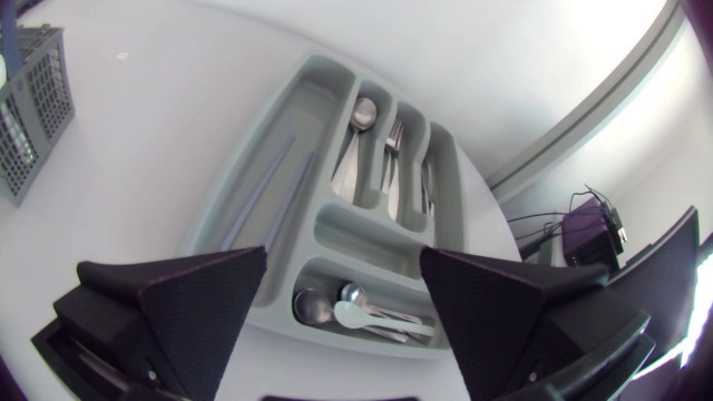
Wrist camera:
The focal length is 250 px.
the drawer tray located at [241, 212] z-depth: 8.7 in
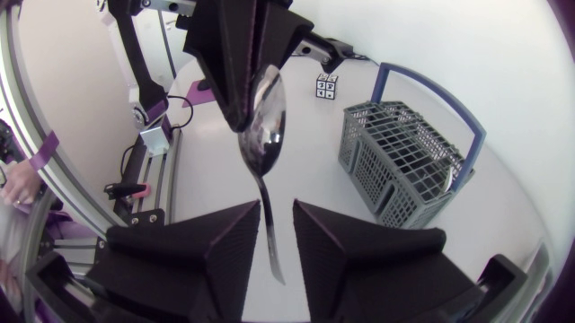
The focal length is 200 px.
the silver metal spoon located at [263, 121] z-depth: 3.1 in
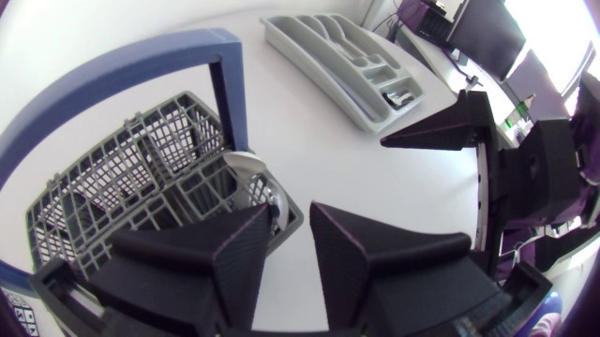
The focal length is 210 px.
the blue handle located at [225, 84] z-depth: 3.5 in
